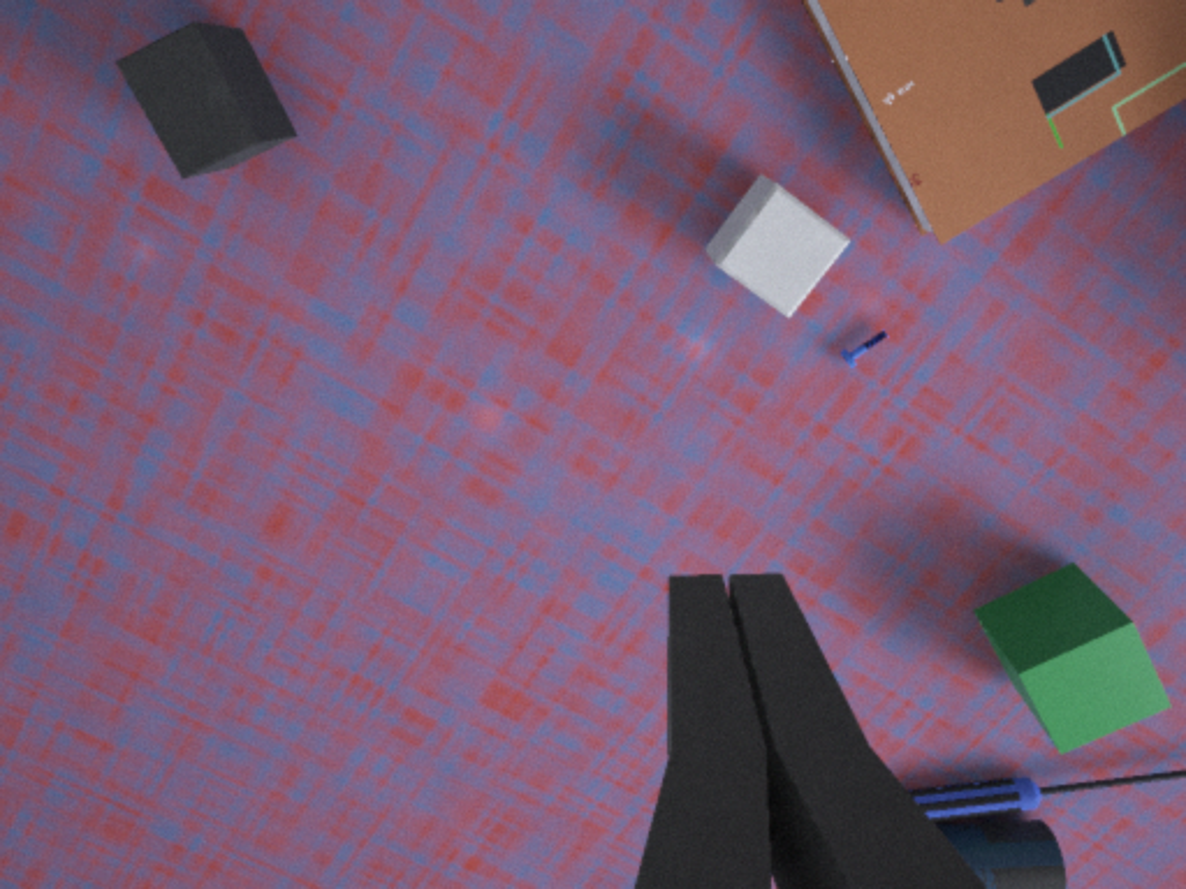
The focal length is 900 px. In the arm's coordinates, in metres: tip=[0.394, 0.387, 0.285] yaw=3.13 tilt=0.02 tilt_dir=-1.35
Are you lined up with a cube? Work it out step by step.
Cube: pixel (774, 246)
Going straight down, the gripper lands at: (639, 261)
Error right in the picture ≈ 0.042 m
Error up in the picture ≈ 0.009 m
Picture right, in the arm's axes = (cos(yaw), sin(yaw)) = (cos(3.13), sin(3.13)) = (-1.000, 0.012)
Picture up, in the arm's axes = (-sin(yaw), cos(yaw)) = (-0.012, -1.000)
Move = error right × picture right + error up × picture up = 0.042 × (-1.000, 0.012) + 0.009 × (-0.012, -1.000) = (-0.042, -0.008) m
Target = tip + move = (0.394, 0.387) + (-0.042, -0.008) = (0.352, 0.379) m
Distance to move = √((-0.042)² + (-0.008)²) = 0.043 m
Lined up (within 0.02 m)? 0.043 ≥ 0.02, so no
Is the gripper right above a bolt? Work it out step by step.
Bolt: pixel (862, 348)
Going straight down, the gripper lands at: (639, 261)
Error right in the picture ≈ 0.080 m
Error up in the picture ≈ -0.032 m
Picture right, in the arm's axes = (cos(yaw), sin(yaw)) = (cos(3.13), sin(3.13)) = (-1.000, 0.012)
Picture up, in the arm's axes = (-sin(yaw), cos(yaw)) = (-0.012, -1.000)
Move = error right × picture right + error up × picture up = 0.080 × (-1.000, 0.012) + (-0.032) × (-0.012, -1.000) = (-0.080, 0.033) m
Target = tip + move = (0.394, 0.387) + (-0.080, 0.033) = (0.314, 0.420) m
Distance to move = √((-0.080)² + 0.033²) = 0.087 m
Lined up (within 0.02 m)? 0.087 ≥ 0.02, so no
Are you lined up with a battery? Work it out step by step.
Battery: pixel (1011, 853)
Going straight down, the gripper lands at: (639, 261)
Error right in the picture ≈ 0.158 m
Error up in the picture ≈ -0.252 m
Picture right, in the arm's axes = (cos(yaw), sin(yaw)) = (cos(3.13), sin(3.13)) = (-1.000, 0.012)
Picture up, in the arm's axes = (-sin(yaw), cos(yaw)) = (-0.012, -1.000)
Move = error right × picture right + error up × picture up = 0.158 × (-1.000, 0.012) + (-0.252) × (-0.012, -1.000) = (-0.155, 0.254) m
Target = tip + move = (0.394, 0.387) + (-0.155, 0.254) = (0.239, 0.641) m
Distance to move = √((-0.155)² + 0.254²) = 0.298 m
Lined up (within 0.02 m)? 0.298 ≥ 0.02, so no
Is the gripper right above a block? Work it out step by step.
Block: pixel (207, 98)
Going straight down, the gripper lands at: (639, 261)
Error right in the picture ≈ -0.127 m
Error up in the picture ≈ 0.058 m
Picture right, in the arm's axes = (cos(yaw), sin(yaw)) = (cos(3.13), sin(3.13)) = (-1.000, 0.012)
Picture up, in the arm's axes = (-sin(yaw), cos(yaw)) = (-0.012, -1.000)
Move = error right × picture right + error up × picture up = -0.127 × (-1.000, 0.012) + 0.058 × (-0.012, -1.000) = (0.126, -0.060) m
Target = tip + move = (0.394, 0.387) + (0.126, -0.060) = (0.520, 0.327) m
Distance to move = √(0.126² + (-0.060)²) = 0.140 m
Lined up (within 0.02 m)? 0.140 ≥ 0.02, so no
